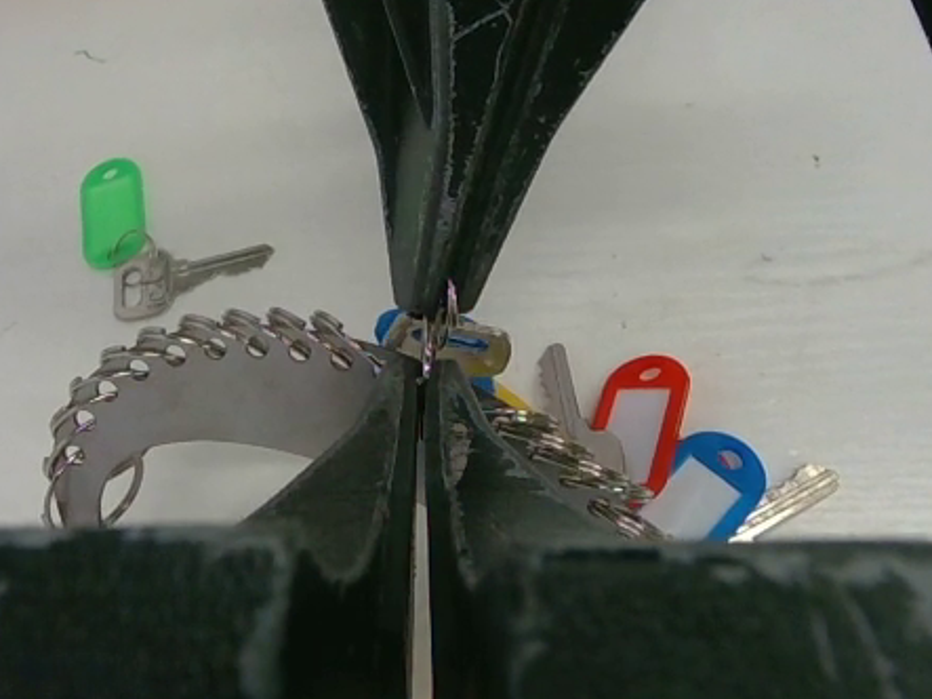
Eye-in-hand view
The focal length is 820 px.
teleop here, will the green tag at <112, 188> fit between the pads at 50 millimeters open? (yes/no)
yes
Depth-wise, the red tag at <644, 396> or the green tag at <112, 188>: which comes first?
the red tag
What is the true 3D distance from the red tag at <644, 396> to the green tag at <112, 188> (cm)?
about 19.0 centimeters
